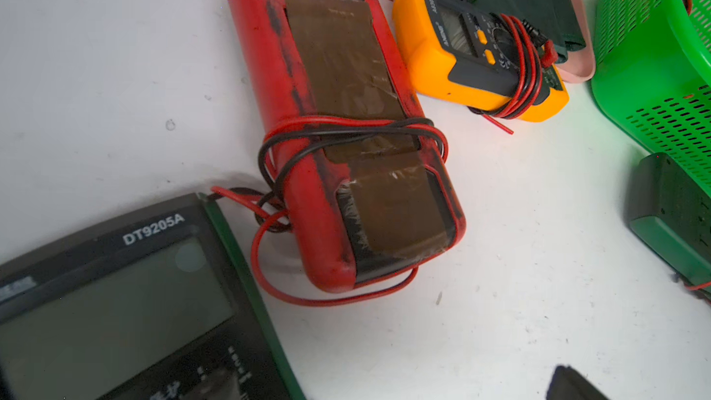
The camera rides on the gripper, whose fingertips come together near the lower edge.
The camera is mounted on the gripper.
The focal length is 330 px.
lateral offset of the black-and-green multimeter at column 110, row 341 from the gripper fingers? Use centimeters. Left 9.7 cm.
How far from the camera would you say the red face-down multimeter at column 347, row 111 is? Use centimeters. ~16.0 cm.
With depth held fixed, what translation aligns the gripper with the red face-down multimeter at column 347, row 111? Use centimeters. Left 2.3 cm, up 5.0 cm.
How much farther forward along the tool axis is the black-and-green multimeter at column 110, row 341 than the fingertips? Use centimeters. ~1.7 cm.
